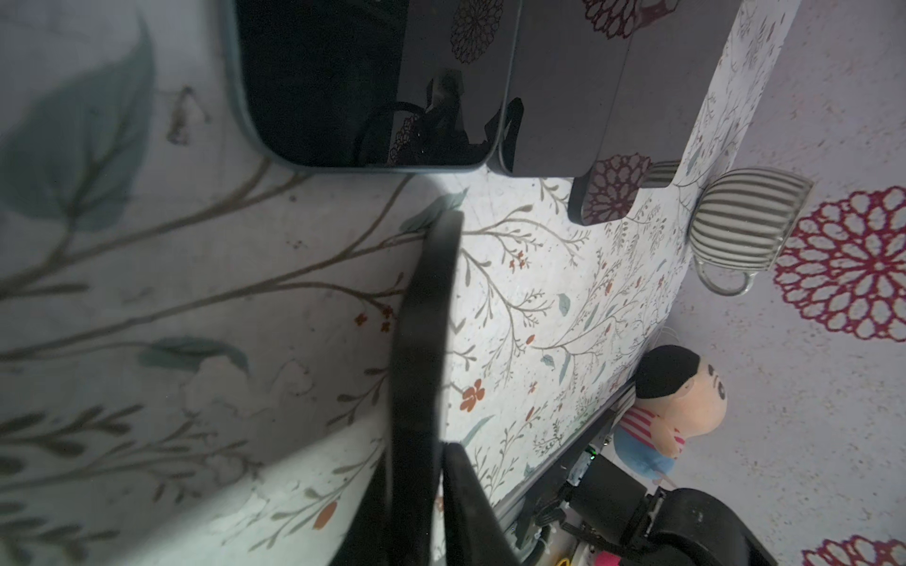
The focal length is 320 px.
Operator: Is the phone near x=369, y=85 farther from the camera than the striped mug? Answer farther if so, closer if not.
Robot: closer
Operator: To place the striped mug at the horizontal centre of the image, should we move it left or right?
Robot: left
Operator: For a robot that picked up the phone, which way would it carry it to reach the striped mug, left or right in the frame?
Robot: right
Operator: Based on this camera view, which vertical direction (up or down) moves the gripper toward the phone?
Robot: up
